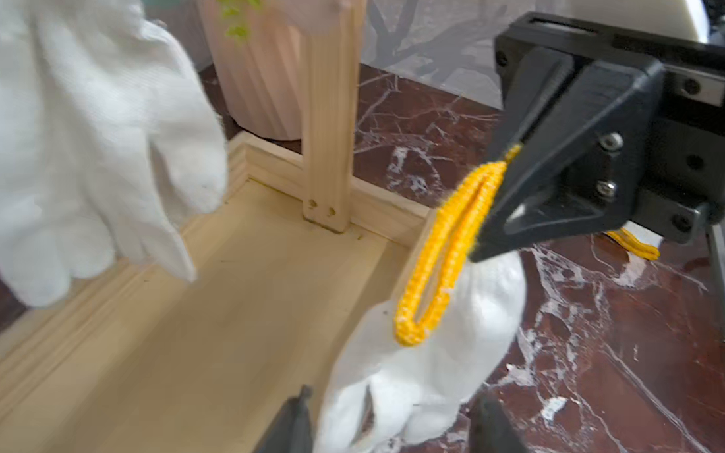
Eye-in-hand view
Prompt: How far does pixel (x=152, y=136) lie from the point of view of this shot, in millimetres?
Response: ~216 millimetres

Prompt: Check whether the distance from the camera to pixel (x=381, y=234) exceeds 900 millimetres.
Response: No

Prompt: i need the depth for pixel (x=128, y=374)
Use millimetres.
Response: ~360 millimetres

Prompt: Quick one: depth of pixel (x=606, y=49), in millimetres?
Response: ~157 millimetres

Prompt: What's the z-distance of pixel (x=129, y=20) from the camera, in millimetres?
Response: ~176 millimetres

